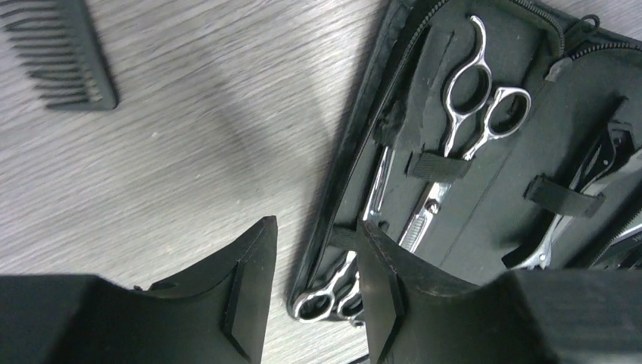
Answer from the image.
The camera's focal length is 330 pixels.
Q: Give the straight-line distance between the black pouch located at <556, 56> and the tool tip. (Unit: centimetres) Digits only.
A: 14.8
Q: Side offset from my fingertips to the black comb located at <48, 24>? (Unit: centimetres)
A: left 8.4
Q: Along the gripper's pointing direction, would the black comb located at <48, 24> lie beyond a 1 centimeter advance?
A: yes
